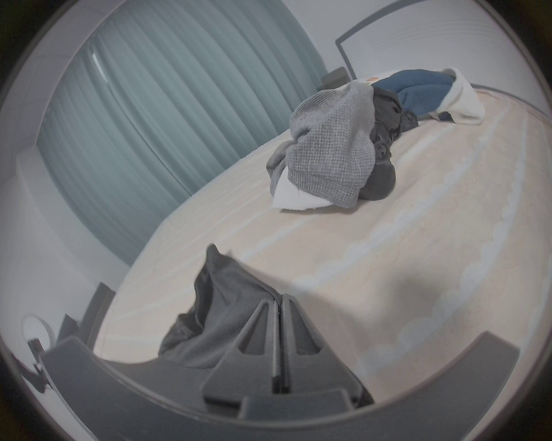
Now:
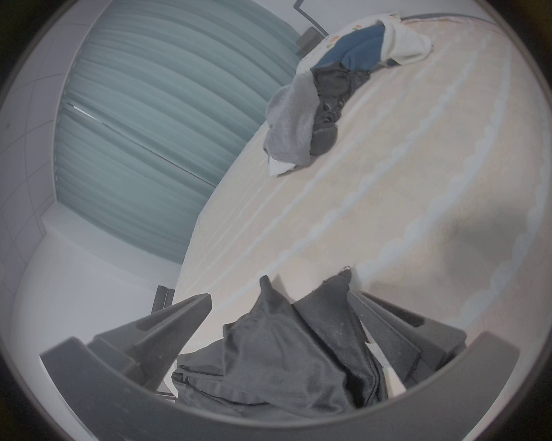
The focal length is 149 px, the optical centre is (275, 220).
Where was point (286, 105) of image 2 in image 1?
[346, 104]
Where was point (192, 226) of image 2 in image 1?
[154, 229]
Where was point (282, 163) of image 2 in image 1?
[304, 194]
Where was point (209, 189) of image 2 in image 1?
[183, 194]
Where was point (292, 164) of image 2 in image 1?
[326, 202]
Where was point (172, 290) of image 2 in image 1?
[112, 292]
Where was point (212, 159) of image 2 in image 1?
[197, 164]
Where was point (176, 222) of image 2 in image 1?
[138, 219]
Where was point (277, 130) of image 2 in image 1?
[322, 135]
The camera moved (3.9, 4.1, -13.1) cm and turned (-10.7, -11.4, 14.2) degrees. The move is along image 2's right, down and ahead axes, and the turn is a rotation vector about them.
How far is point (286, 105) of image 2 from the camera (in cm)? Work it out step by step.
Match in image 1: (346, 104)
Lens distortion: too large to triangulate
Depth ≈ 21.1 cm
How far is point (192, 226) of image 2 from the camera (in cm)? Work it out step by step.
Match in image 1: (154, 229)
Lens distortion: too large to triangulate
Depth ≈ 191.6 cm
